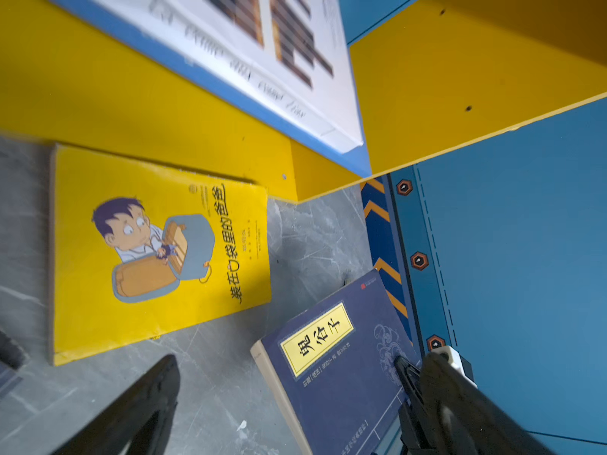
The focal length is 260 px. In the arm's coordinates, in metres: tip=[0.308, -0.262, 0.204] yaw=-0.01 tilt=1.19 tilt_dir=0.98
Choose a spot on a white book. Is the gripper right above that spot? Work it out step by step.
White book: pixel (271, 46)
Where the gripper would land: (98, 358)
Gap right in the picture ~ -0.009 m (measured parallel to the ground, though from here the point appears right of the landing spot)
Gap up in the picture ~ 0.174 m
Picture right, in the arm's axes = (cos(yaw), sin(yaw)) = (cos(-0.01), sin(-0.01)) = (1.000, -0.010)
Picture up, in the arm's axes = (-sin(yaw), cos(yaw)) = (0.010, 1.000)
Move = gap right * picture right + gap up * picture up = -0.009 * (1.000, -0.010) + 0.174 * (0.010, 1.000) = (-0.007, 0.174) m
Target = tip + move = (0.308, -0.262) + (-0.007, 0.174) = (0.301, -0.088) m
Distance to move = sqrt((-0.007)**2 + 0.174**2) = 0.174 m
Lined up (within 0.02 m)? 0.174 >= 0.02, so no
